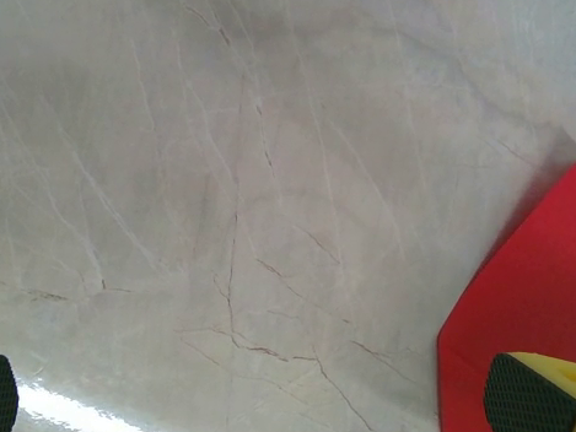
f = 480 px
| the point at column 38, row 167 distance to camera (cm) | 12.1 |
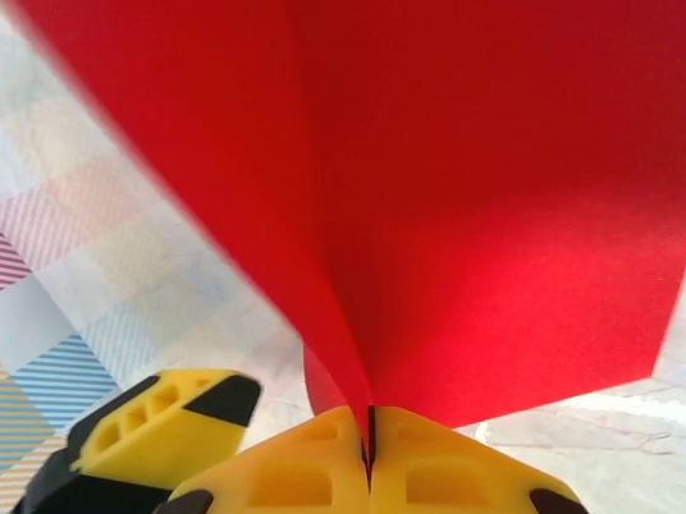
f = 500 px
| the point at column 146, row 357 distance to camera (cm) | 42.9 |
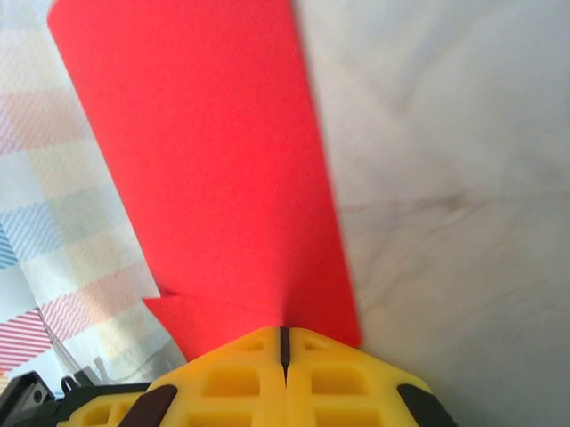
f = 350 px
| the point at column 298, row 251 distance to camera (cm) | 8.0 |
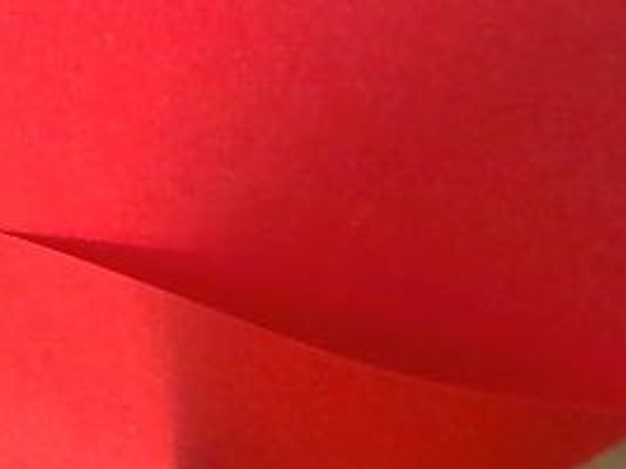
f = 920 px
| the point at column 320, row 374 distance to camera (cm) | 7.3 |
